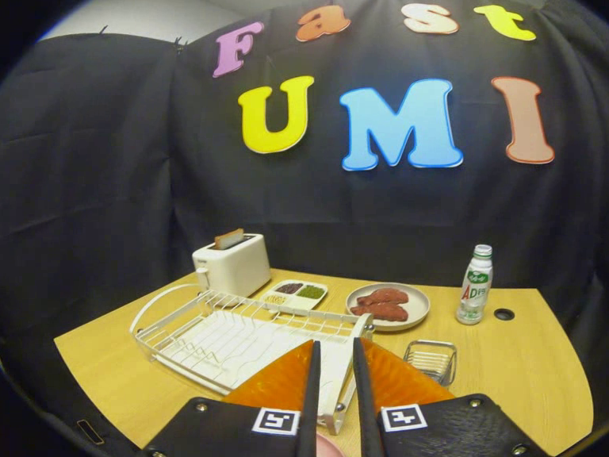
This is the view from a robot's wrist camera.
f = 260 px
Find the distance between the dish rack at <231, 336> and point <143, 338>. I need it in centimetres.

22.0 centimetres

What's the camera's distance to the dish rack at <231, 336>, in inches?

19.2 inches

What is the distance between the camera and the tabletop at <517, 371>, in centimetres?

25.5 centimetres

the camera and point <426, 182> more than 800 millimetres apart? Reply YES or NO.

NO

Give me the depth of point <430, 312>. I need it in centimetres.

51.5 centimetres

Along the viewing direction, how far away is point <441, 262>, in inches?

25.1 inches

